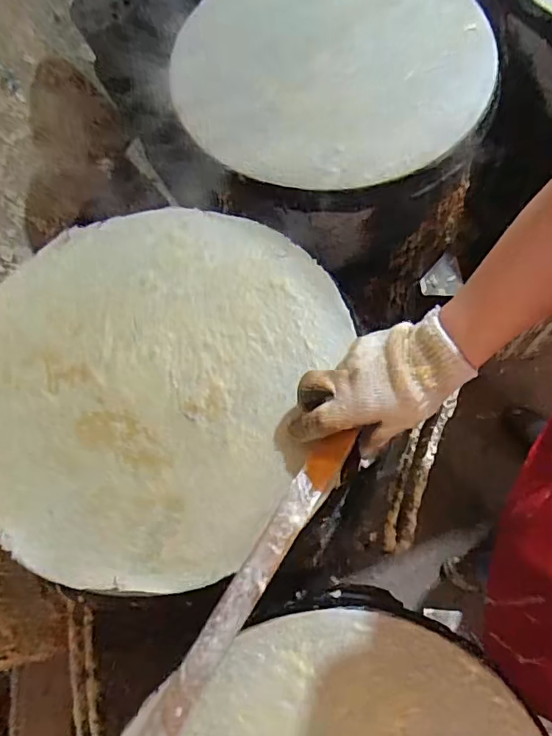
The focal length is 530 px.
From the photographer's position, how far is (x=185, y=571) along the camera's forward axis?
470 mm

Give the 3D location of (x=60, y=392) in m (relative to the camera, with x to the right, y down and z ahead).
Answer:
(-0.201, 0.027, 0.552)

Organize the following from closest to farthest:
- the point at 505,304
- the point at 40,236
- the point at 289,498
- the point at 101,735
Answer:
the point at 505,304, the point at 289,498, the point at 101,735, the point at 40,236

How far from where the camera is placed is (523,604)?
0.618 meters

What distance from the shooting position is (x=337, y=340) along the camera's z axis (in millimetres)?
523

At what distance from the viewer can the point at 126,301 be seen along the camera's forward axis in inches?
22.60

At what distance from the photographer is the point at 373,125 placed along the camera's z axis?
593 mm

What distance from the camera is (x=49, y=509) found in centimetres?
51.9

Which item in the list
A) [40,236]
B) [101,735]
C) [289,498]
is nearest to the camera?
[289,498]

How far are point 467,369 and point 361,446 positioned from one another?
0.123m

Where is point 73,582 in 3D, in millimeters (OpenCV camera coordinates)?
(-166, 185, 474)

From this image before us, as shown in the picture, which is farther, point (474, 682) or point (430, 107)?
point (430, 107)

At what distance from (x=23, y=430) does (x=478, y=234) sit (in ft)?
3.141

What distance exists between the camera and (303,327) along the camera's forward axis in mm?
532

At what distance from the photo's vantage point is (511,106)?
0.796m

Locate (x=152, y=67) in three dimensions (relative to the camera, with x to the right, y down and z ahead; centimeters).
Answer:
(-13.1, -34.0, 65.8)

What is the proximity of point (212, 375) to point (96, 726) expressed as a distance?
43.0 centimetres

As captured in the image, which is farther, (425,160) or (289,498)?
(425,160)

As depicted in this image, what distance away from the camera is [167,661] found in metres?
0.732

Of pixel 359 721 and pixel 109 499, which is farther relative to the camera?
pixel 109 499

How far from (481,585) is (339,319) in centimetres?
93.5

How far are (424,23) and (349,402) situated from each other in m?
0.516

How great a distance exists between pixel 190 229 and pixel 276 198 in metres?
0.105
